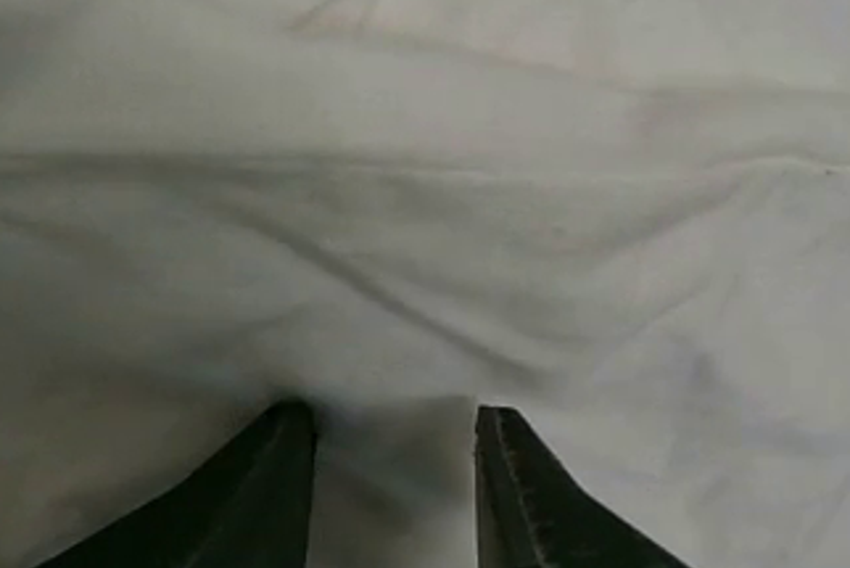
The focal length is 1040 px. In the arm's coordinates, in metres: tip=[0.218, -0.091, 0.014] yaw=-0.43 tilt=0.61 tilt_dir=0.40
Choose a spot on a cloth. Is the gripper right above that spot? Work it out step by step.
Cloth: pixel (748, 75)
Going straight down, the gripper lands at: (370, 405)
Gap right in the picture ≈ 0.064 m
Gap up in the picture ≈ 0.043 m
Picture right, in the arm's axes = (cos(yaw), sin(yaw)) = (cos(-0.43), sin(-0.43)) = (0.909, -0.417)
Picture up, in the arm's axes = (-sin(yaw), cos(yaw)) = (0.417, 0.909)
Move = gap right × picture right + gap up × picture up = 0.064 × (0.909, -0.417) + 0.043 × (0.417, 0.909) = (0.076, 0.012) m
Goal = tip + move = (0.218, -0.091) + (0.076, 0.012) = (0.294, -0.079) m
Distance to move = √(0.076² + 0.012²) = 0.077 m
Lined up (within 0.02 m)? 0.077 ≥ 0.02, so no
